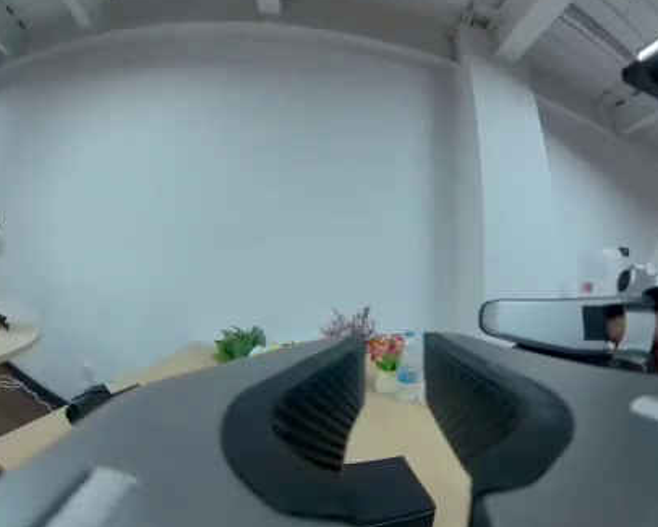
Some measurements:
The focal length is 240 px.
Between the point at column 574, row 46 and the point at column 331, row 294, what's the distance? Answer in feet. Tell me briefly. roughly 9.8 ft
Give me the range from the camera to the point at column 587, row 49. Answer in feet. Tell me briefly. Roughly 2.9 ft.
If you measured straight from the point at column 563, row 80 to the point at column 380, row 75 with a ruler, what would you get? Answer in feet. Tell me briefly. My estimate is 6.9 ft.
The point at column 563, row 80 is how far from the camera? Answer in feet. Tell me briefly. I'd estimate 4.3 ft.
How far from the camera would you say the point at column 380, row 75 is? Answer in feet. Tell me briefly. Looks like 4.3 ft.
Depth reading at the point at column 574, row 46? Answer in feet. Tell me briefly. Looks like 3.0 ft.
How far away does the point at column 595, row 231 sit from the point where this was shot? Answer in feet. Tell me briefly. That's 4.3 ft.
